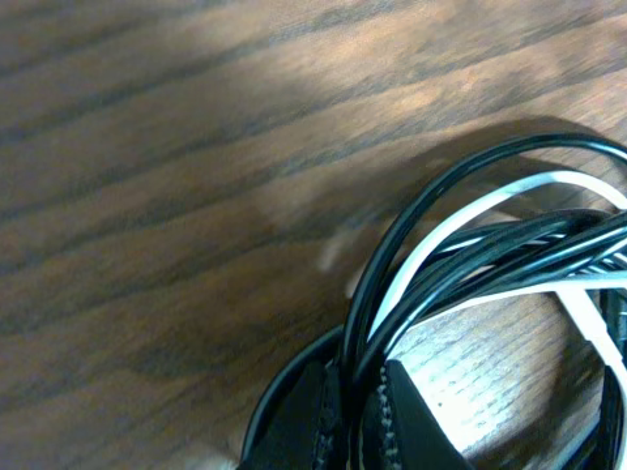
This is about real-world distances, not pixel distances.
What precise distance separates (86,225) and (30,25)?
4.1cm

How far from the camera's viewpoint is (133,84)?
0.095 m

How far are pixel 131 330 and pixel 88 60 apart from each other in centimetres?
5.8

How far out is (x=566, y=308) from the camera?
0.368 ft

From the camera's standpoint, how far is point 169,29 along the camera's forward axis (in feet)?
0.312

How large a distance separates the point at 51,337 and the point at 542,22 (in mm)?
143

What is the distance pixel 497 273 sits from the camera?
9.1 centimetres

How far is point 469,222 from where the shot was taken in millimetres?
105

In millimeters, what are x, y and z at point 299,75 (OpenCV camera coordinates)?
(-3, -37, 100)

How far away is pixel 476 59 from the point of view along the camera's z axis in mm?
107

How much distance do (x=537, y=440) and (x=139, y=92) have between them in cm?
13.6

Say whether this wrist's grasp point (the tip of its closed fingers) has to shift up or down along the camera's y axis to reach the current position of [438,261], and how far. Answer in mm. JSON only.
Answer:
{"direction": "up", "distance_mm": 28}

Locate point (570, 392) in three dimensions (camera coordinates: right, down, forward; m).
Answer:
(0.074, 0.045, 0.114)

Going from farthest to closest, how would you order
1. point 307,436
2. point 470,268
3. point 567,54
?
point 567,54, point 470,268, point 307,436

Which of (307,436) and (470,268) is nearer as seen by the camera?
(307,436)

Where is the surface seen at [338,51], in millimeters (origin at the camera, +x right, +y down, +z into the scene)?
(6, -44, 101)

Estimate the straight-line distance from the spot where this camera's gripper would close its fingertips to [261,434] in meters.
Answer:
0.023

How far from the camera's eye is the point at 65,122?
93mm

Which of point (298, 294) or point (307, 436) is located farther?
point (298, 294)

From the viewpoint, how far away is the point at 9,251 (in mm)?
92

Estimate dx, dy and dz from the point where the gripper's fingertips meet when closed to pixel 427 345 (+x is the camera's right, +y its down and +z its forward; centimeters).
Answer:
(2.1, -0.5, 1.3)

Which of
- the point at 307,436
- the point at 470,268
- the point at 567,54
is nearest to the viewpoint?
the point at 307,436

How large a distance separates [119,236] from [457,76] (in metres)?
0.090

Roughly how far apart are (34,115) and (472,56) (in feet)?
0.334

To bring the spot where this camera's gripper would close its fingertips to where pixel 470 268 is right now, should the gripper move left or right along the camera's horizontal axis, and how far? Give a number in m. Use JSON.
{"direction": "right", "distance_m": 0.026}

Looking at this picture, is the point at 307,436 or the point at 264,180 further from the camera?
the point at 264,180

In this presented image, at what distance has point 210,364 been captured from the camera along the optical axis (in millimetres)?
100
